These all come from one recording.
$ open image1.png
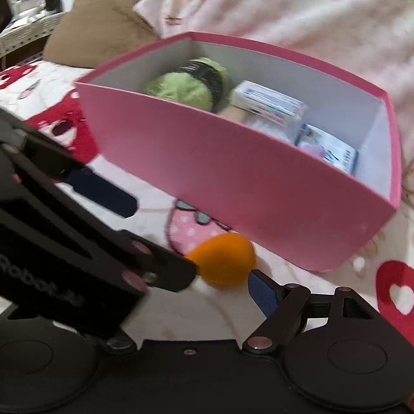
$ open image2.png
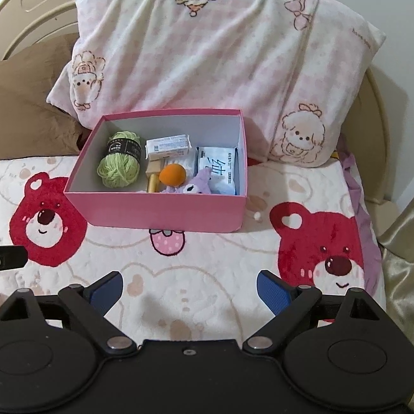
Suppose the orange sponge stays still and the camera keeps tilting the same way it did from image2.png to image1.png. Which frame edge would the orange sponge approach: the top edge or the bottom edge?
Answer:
the bottom edge
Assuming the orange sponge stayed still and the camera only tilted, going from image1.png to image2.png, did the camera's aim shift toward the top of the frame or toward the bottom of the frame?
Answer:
toward the bottom of the frame
